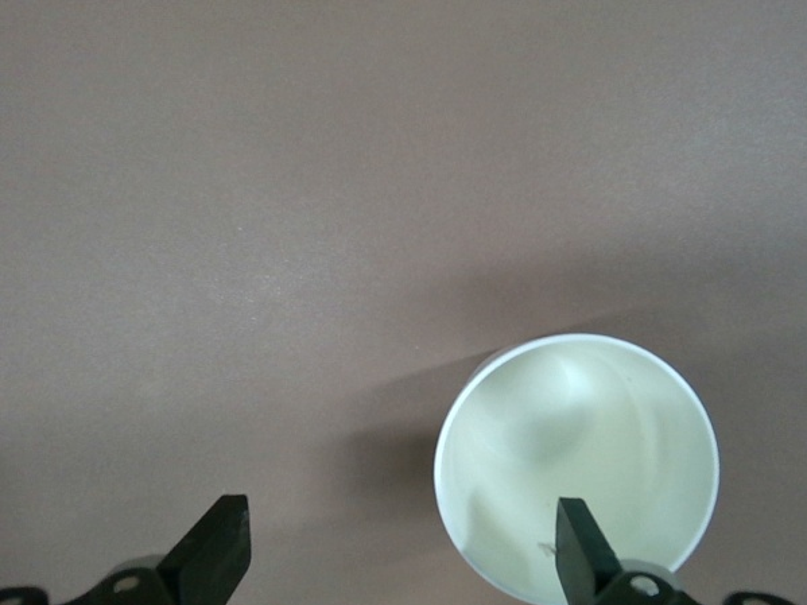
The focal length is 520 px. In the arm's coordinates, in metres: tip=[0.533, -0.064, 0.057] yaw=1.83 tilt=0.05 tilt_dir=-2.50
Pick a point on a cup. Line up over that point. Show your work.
Cup: at (579, 417)
Where the gripper would land: (414, 467)
Error right in the picture ~ 0.070 m
Error up in the picture ~ 0.023 m
Picture right, in the arm's axes = (cos(yaw), sin(yaw)) = (cos(1.83), sin(1.83)) = (-0.256, 0.967)
Picture up, in the arm's axes = (-sin(yaw), cos(yaw)) = (-0.967, -0.256)
Move = error right * picture right + error up * picture up = 0.070 * (-0.256, 0.967) + 0.023 * (-0.967, -0.256) = (-0.040, 0.062) m
New position = tip + move = (0.533, -0.064) + (-0.040, 0.062) = (0.493, -0.002) m
Distance to move = sqrt((-0.040)**2 + 0.062**2) = 0.074 m
Lined up to begin with (within 0.02 m)? 0.074 >= 0.02, so no
